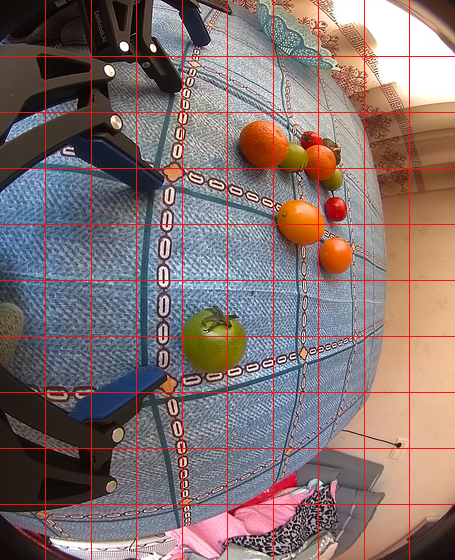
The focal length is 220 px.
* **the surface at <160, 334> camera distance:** 11.2 centimetres
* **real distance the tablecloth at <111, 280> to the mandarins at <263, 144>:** 13.2 centimetres
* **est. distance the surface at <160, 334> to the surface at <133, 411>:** 4.8 centimetres
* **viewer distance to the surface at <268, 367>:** 15.8 centimetres
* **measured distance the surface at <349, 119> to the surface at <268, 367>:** 51.6 centimetres
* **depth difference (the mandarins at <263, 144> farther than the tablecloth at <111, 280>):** 3.3 centimetres
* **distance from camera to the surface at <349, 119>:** 32.1 centimetres
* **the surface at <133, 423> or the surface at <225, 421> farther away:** the surface at <225, 421>
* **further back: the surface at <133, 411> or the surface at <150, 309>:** the surface at <150, 309>
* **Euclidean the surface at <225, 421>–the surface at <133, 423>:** 6.7 centimetres
